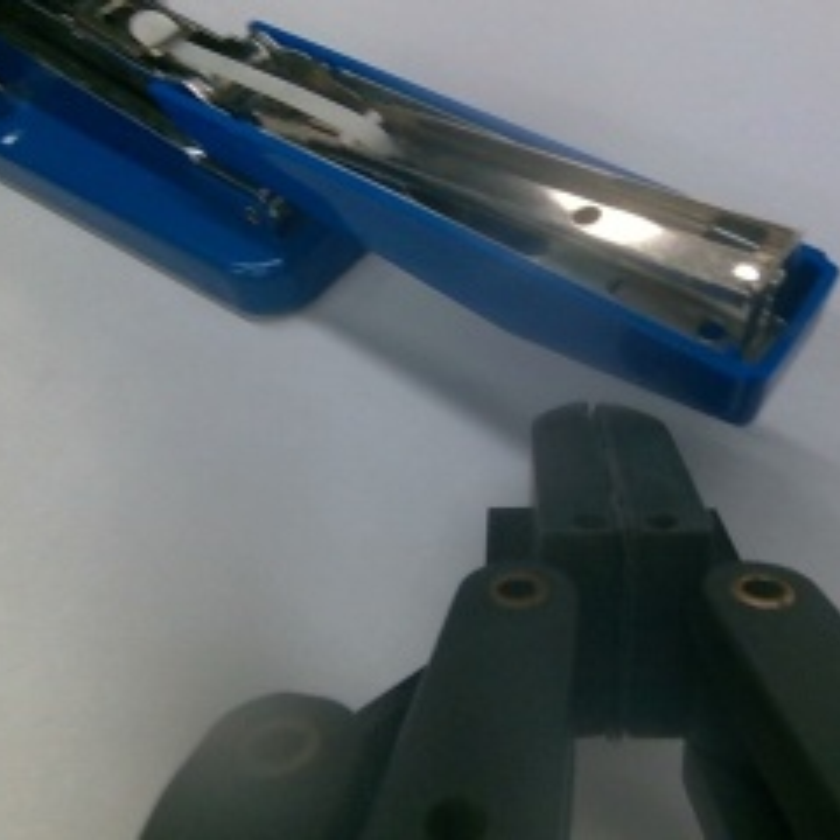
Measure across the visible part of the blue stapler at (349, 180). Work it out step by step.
True size ≈ 4.2 cm
Opposite edges: (302, 301), (389, 80)
Apparent size = √((389 − 302)² + (301 − 80)²) = 238 px
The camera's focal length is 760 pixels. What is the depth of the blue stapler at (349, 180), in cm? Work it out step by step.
Depth = focal length × true size / apparent size = 760 × 4.2 / 238 = 13.4 cm
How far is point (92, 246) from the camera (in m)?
0.153
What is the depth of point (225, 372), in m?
0.135
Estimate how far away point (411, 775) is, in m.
0.049
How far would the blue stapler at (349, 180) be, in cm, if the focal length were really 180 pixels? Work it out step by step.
Depth = focal length × true size / apparent size = 180 × 4.2 / 238 = 3.2 cm
